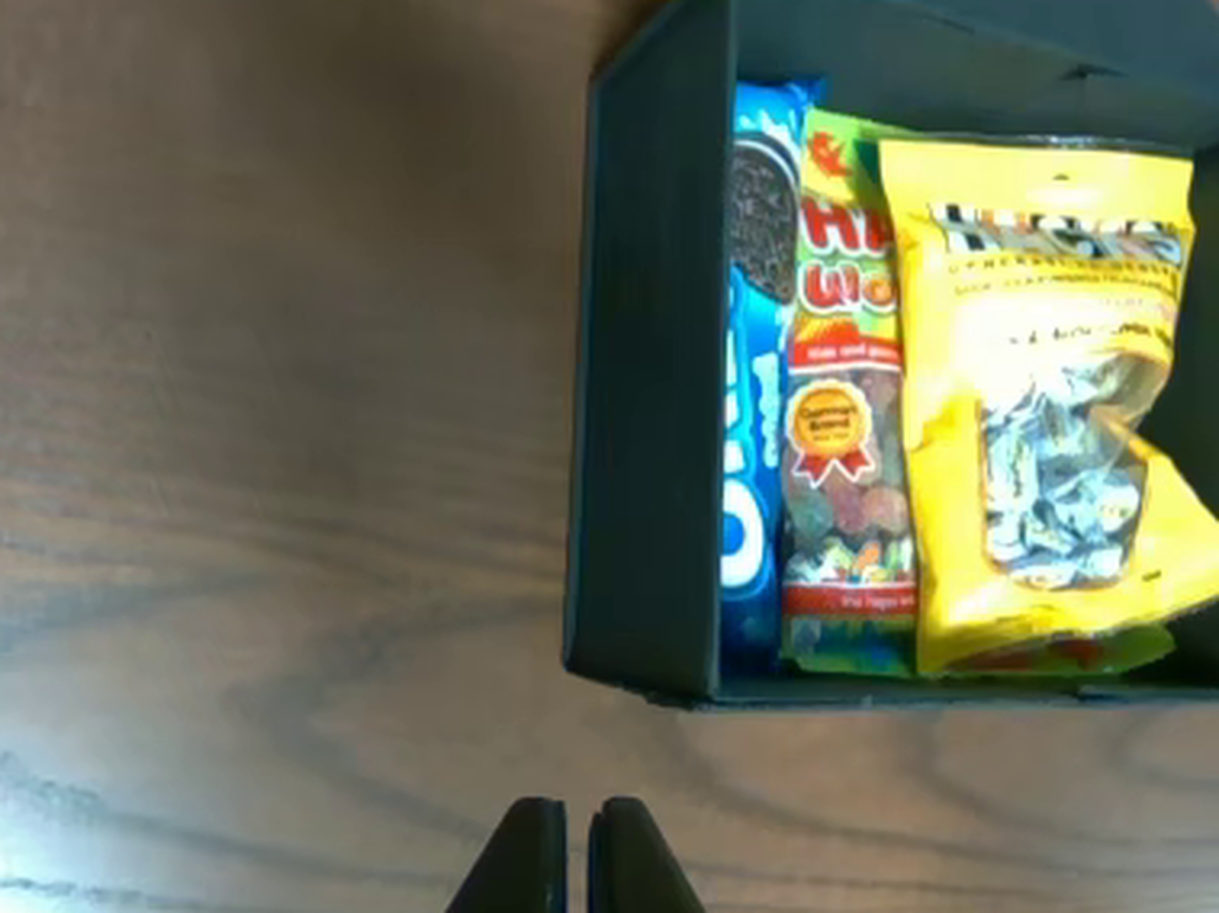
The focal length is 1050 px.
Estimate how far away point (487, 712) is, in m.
0.299
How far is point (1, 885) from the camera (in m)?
0.250
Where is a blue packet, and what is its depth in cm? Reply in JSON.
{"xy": [773, 107], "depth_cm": 29.2}
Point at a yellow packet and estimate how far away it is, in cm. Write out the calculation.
Pixel: (1072, 544)
Opposite edges: (1051, 147), (1089, 635)
Size in the image = √((1089 - 1051)² + (635 - 147)²) = 489 px
Physical size ≈ 15.1 cm
Distance = focal length · physical size / size in the image = 1050 · 15.1 / 489 = 32.4 cm
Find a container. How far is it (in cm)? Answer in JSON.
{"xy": [995, 14], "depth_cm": 28.5}
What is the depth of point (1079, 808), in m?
0.379
